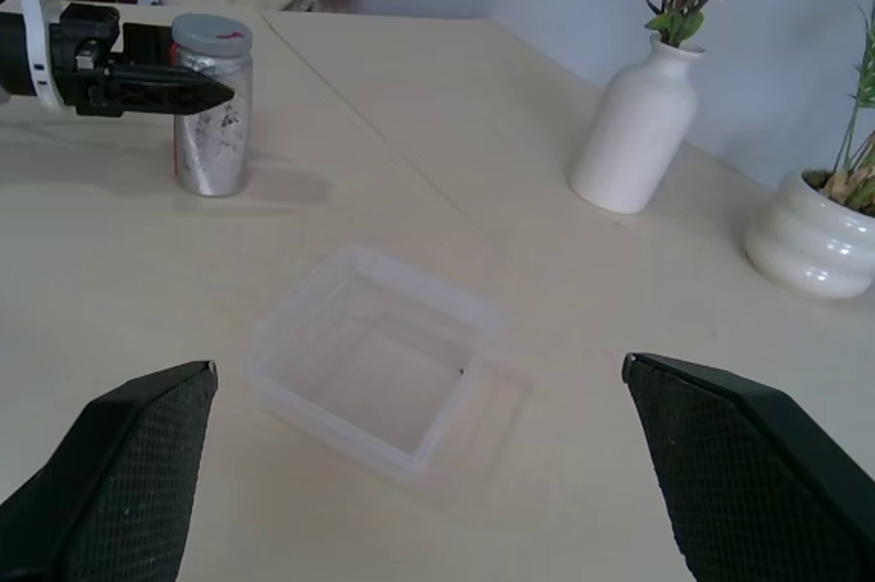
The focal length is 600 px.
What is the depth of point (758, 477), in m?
0.069
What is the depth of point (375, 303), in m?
0.379
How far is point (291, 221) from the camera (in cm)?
43.3
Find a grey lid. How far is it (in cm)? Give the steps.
Location: (206, 34)
Endpoints: (173, 30), (252, 40)
Size in pixels = sqrt((252 - 173)**2 + (40 - 30)**2) = 80 px
True size ~ 4.8 cm
Distance = focal length * true size / size in pixels = 600 * 4.8 / 80 = 36.0 cm
